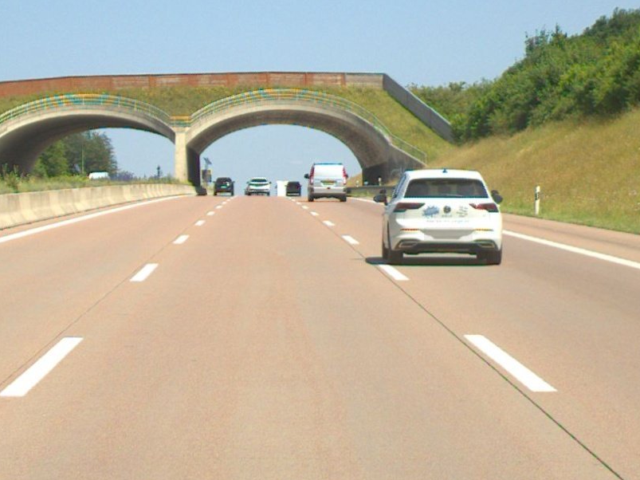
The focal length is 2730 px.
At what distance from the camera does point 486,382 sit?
18942mm

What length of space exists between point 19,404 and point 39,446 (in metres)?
2.51

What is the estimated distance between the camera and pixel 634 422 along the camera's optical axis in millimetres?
16071

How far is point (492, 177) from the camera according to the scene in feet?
130

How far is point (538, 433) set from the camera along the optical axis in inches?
605

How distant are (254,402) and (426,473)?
13.0 ft

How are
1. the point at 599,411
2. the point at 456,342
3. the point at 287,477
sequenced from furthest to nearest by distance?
the point at 456,342 > the point at 599,411 > the point at 287,477

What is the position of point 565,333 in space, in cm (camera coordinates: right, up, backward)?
(219, -83, -2438)

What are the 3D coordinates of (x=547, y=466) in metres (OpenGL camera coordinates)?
(1.14, -1.13, -13.79)

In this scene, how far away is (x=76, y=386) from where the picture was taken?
60.5ft

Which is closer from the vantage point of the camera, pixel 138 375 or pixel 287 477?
pixel 287 477

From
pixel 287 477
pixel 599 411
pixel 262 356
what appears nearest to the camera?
pixel 287 477

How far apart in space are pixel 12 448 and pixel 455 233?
25.3 m

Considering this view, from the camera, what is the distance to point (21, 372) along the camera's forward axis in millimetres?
19524

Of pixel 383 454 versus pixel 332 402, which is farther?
pixel 332 402

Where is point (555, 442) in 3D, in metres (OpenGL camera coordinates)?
(1.28, -1.09, -14.95)

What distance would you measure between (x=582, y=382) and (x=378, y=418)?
3.13 meters

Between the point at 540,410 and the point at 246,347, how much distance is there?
19.4 ft

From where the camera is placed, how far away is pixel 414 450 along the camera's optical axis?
47.1 feet

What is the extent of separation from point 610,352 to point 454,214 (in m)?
17.6

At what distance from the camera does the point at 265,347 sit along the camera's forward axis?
73.3ft

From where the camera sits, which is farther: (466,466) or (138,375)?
(138,375)

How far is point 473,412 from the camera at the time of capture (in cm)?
1668
